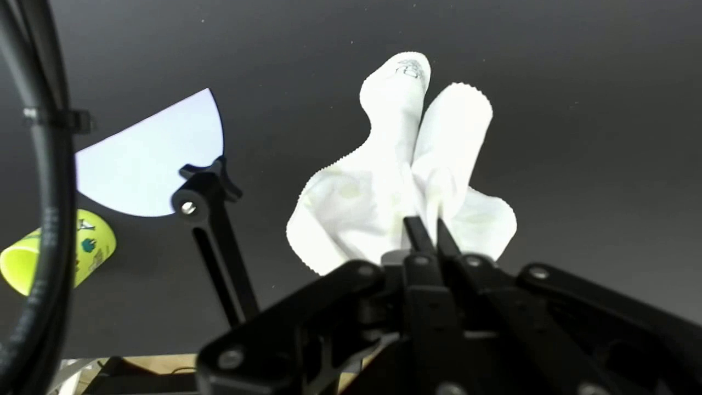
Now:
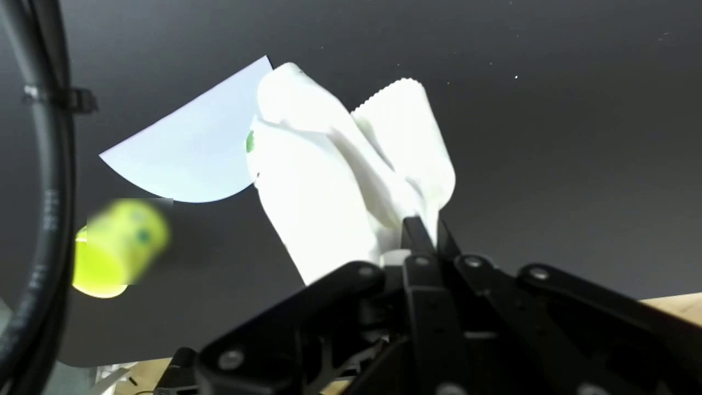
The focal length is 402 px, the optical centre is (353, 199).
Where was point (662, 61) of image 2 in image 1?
[569, 122]
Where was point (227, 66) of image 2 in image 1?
[170, 94]
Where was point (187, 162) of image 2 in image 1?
[133, 178]
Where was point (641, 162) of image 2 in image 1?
[553, 210]
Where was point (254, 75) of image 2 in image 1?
[196, 105]
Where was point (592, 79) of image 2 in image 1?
[506, 133]
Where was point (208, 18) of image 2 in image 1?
[152, 50]
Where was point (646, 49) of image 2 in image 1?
[555, 111]
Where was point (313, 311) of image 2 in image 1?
on the gripper
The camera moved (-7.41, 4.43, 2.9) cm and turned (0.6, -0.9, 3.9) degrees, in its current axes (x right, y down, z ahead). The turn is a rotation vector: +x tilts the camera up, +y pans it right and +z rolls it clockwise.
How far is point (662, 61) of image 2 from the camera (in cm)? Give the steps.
In image 1: (569, 122)
Lens distortion: small
Corrected for the turn = (569, 122) rotated by (-0.6, 0.9, -3.9) degrees = (571, 111)
Disparity in x = 571 - 662 = -91 px
Pixels from centre = 571 - 353 = 218 px
Depth = (focal length * move right - pixels from centre * move ahead) / disparity = (402 * (-7.41) - 218 * 2.9) / (-91) = (-2978.82 - 632.2) / (-91) = -3611.02 / (-91) = 39.7 cm
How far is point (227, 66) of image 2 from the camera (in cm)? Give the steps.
In image 1: (170, 94)
Lens distortion: small
Corrected for the turn = (170, 94) rotated by (-0.6, 0.9, -3.9) degrees = (172, 112)
Disparity in x = 172 - 227 = -55 px
Pixels from centre = 172 - 353 = -181 px
Depth = (focal length * move right - pixels from centre * move ahead) / disparity = (402 * (-7.41) - (-181) * 2.9) / (-55) = (-2978.82 - (-524.9)) / (-55) = -2453.92 / (-55) = 44.6 cm
